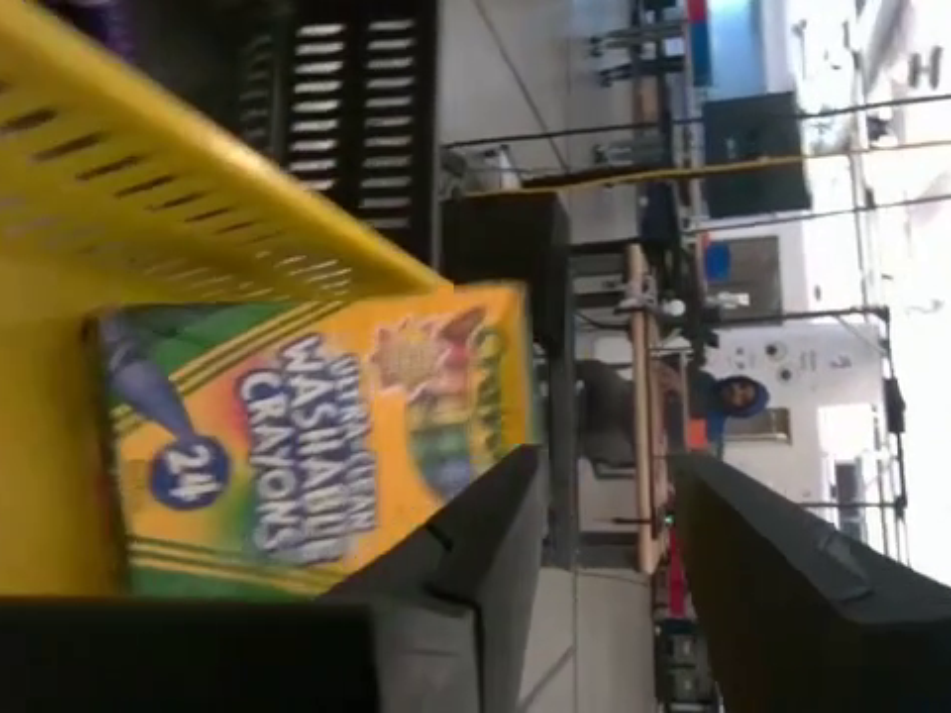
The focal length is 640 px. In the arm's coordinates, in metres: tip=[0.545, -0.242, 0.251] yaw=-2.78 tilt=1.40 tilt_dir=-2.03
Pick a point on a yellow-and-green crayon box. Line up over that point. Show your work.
Yellow-and-green crayon box: pixel (308, 454)
Spot straight below the gripper: (87, 495)
Error right in the image ≈ 0.020 m
Error up in the image ≈ 0.012 m
Image right, in the arm's axes = (cos(yaw), sin(yaw)) = (cos(-2.78), sin(-2.78)) = (-0.935, -0.354)
Image up, in the arm's axes = (-sin(yaw), cos(yaw)) = (0.354, -0.935)
Move = error right · image right + error up · image up = 0.020 · (-0.935, -0.354) + 0.012 · (0.354, -0.935) = (-0.014, -0.018) m
Target = tip + move = (0.545, -0.242) + (-0.014, -0.018) = (0.531, -0.260) m
Distance to move = √((-0.014)² + (-0.018)²) = 0.023 m
Already lined up (within 0.02 m)? 0.023 ≥ 0.02, so no
